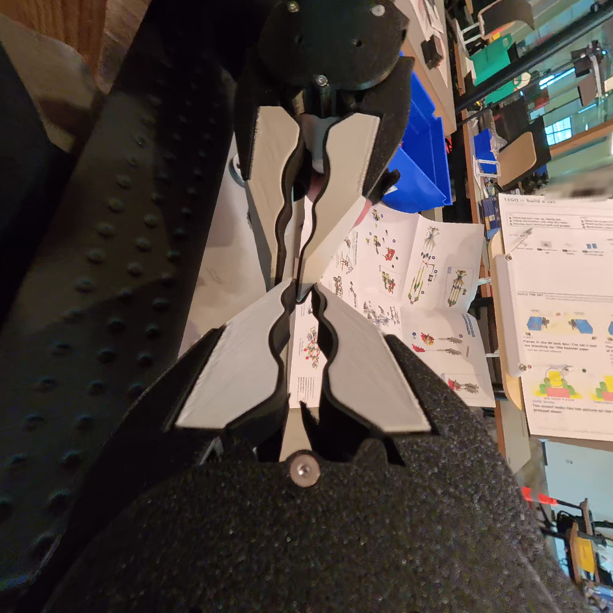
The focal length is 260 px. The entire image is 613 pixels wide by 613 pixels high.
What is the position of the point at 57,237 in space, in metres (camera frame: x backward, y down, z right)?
(-0.171, -0.046, -0.165)

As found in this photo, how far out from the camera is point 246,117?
0.454ft

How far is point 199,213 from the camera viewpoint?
24.1cm

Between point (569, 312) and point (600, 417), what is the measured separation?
0.553 ft

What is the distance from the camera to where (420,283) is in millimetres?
536

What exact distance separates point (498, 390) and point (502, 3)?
3196 millimetres

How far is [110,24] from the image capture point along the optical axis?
0.920 meters

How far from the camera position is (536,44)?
14.848 feet

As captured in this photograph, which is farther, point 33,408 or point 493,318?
point 493,318

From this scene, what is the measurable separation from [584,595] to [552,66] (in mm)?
6636

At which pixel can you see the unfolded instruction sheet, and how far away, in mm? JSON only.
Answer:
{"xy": [414, 282], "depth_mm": 534}

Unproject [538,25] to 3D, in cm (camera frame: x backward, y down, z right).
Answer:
(-461.1, -504.0, 415.3)

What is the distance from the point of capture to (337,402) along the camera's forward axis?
7.0cm

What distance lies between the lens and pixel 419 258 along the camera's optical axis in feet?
1.760

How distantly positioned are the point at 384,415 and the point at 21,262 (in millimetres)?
238

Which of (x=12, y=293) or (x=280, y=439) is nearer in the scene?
(x=12, y=293)

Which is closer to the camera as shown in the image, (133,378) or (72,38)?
(133,378)

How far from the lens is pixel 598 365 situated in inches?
16.65
